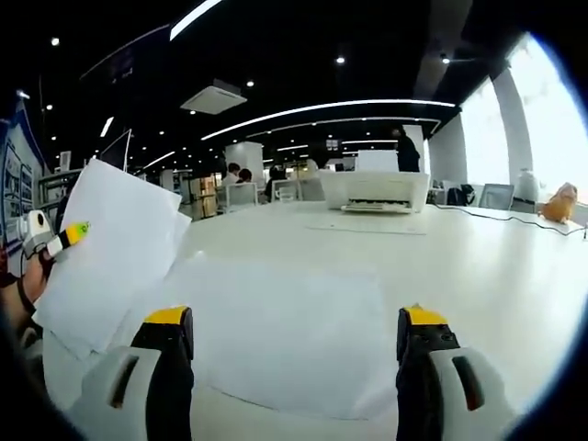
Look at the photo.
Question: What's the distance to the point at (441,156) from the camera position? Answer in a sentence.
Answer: From the viewpoint of this photo, the point at (441,156) is 4.25 m away.

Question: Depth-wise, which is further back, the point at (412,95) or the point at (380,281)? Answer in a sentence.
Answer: Comparing how far the point at (412,95) and the point at (380,281) are from the camera, the farther is the point at (412,95).

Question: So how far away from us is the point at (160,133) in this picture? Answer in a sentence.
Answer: Seen from the camera, the point at (160,133) lies at a depth of 3.78 m.

